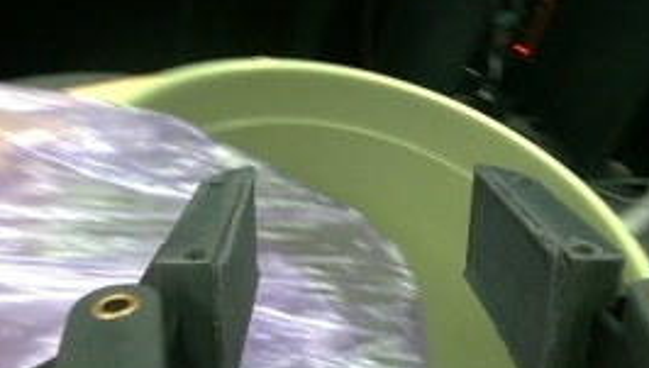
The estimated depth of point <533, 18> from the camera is 1.914 m.
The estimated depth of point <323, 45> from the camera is 1.656 m.
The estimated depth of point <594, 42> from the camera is 1.690 m.
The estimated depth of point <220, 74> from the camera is 0.247 m.
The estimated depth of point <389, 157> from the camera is 0.293 m.
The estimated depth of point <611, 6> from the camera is 1.625 m.
